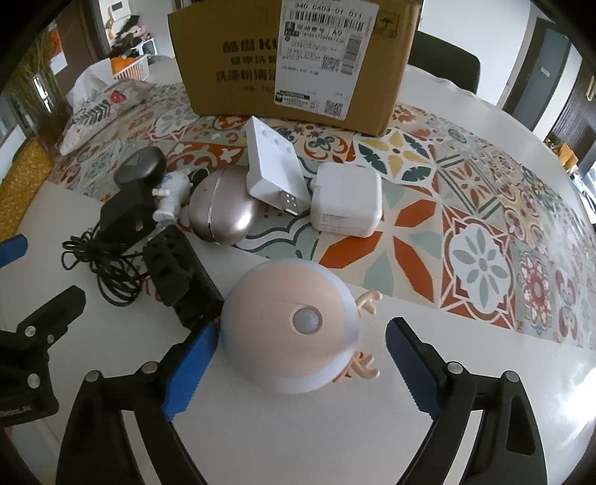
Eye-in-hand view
Q1. Give the depth of the spot at (281, 213) relative to the camera. Give it in centimetres.
A1. 16.5 centimetres.

Q2. Which of these is closer to the viewer: the spot at (373, 416) or the spot at (127, 208)?
A2. The spot at (373, 416).

Q3. How far is the spot at (364, 333) from me, looking through this camera? Give it in centimetres.
A3. 12.9 centimetres.

Q4. Camera distance of the spot at (114, 334)? Give it in centimetres.
A4. 12.3 centimetres.

